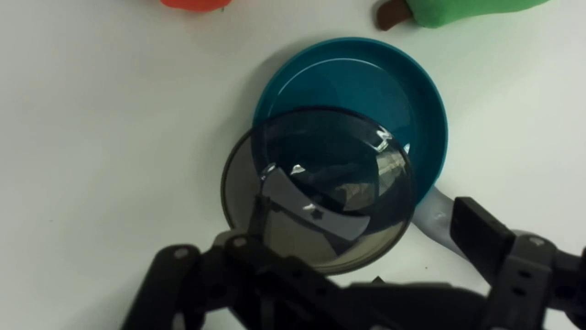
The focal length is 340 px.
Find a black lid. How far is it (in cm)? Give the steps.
Position in the image: (318, 177)
Edge pixels: (234, 148), (408, 221)
Apparent size = sqrt((408 - 234)**2 + (221 - 148)**2) = 189 px
Actual size ~ 10.9 cm
Depth = focal length * actual size / apparent size = 340 * 10.9 / 189 = 19.6 cm
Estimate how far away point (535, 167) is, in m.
0.232
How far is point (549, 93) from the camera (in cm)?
22.4
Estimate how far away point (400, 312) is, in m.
0.086
